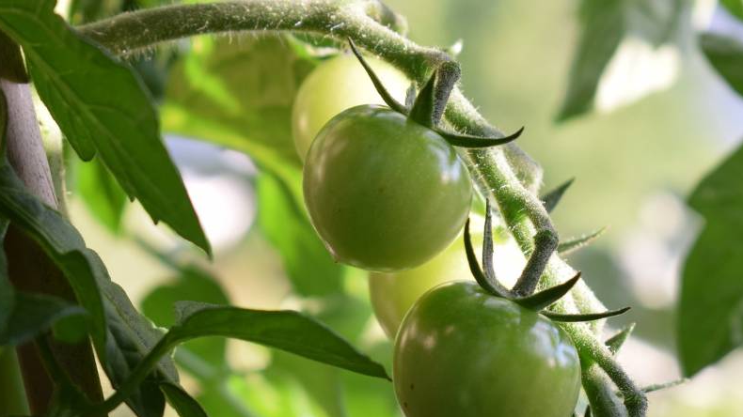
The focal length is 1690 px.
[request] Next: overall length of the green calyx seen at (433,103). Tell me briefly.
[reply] About 2.7 cm, I think.
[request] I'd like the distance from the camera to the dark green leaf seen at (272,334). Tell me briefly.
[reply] 23.9 cm or so.
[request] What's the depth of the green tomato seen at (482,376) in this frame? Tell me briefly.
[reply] Around 23.7 cm.
